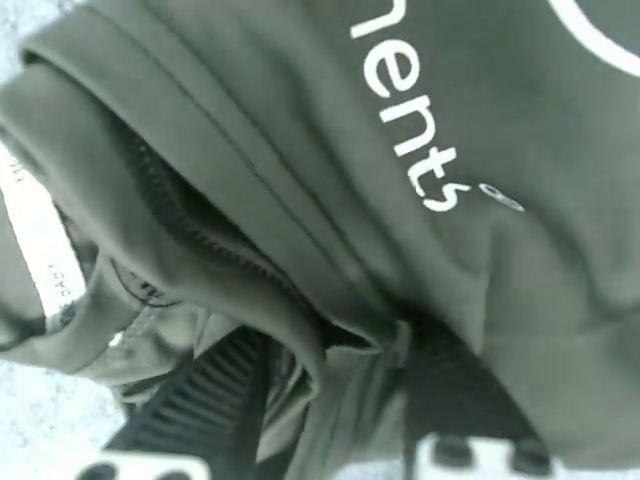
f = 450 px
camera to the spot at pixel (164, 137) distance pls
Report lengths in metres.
0.088
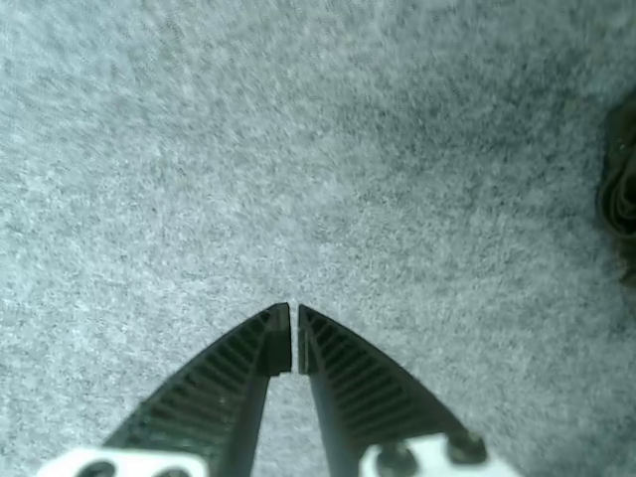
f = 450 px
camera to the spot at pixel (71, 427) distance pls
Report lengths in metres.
0.254
